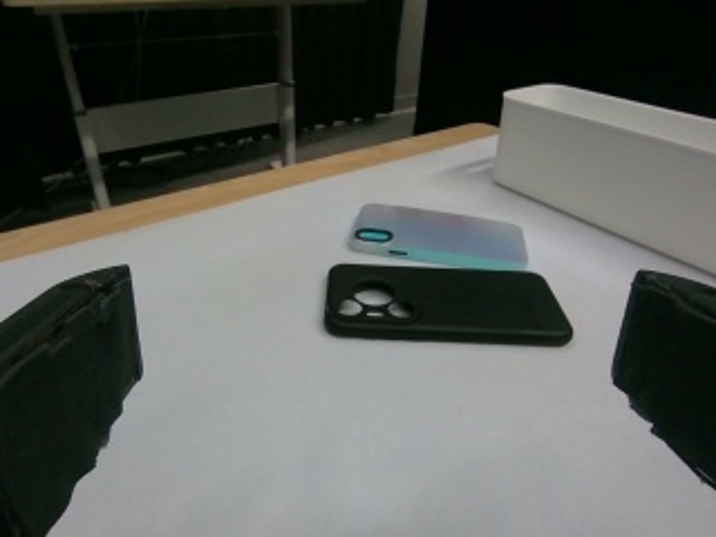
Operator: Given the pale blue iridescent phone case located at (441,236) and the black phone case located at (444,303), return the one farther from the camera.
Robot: pale blue iridescent phone case
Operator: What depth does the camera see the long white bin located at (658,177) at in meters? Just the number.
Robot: 0.409
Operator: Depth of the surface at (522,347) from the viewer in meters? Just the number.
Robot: 0.322
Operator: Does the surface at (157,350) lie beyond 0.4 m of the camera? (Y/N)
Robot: N
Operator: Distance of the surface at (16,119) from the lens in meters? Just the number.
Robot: 1.370
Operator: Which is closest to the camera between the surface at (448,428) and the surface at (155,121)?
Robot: surface at (448,428)
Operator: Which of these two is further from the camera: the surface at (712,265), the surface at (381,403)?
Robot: surface at (712,265)
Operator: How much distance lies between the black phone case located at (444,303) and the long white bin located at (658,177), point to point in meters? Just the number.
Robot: 0.221
